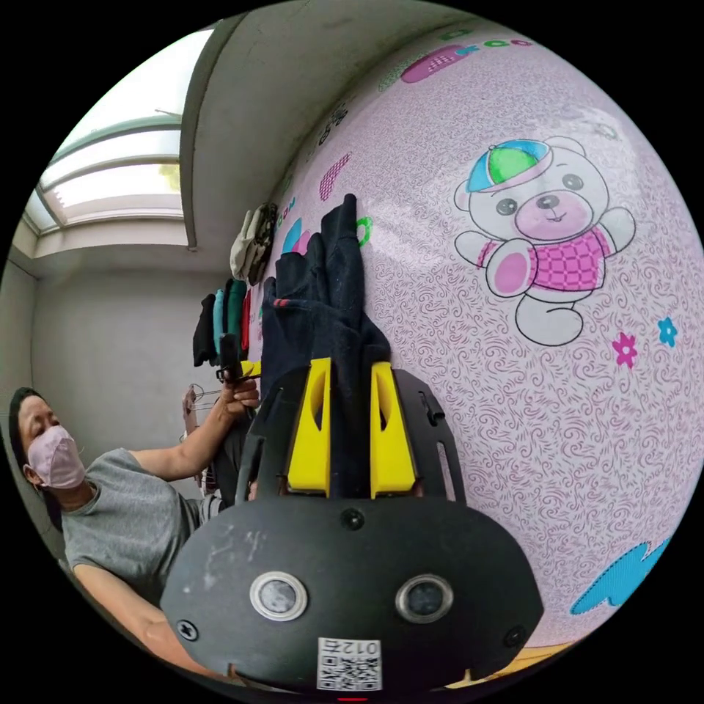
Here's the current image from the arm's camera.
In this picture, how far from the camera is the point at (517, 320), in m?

roughly 0.100 metres

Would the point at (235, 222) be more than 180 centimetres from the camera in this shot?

no

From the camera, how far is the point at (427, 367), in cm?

roughly 15.6 centimetres

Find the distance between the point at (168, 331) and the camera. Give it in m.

roughly 1.587 metres

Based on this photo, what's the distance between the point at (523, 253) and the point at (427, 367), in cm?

roughly 10.9 centimetres

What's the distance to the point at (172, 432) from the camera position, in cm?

roughly 155.1 centimetres

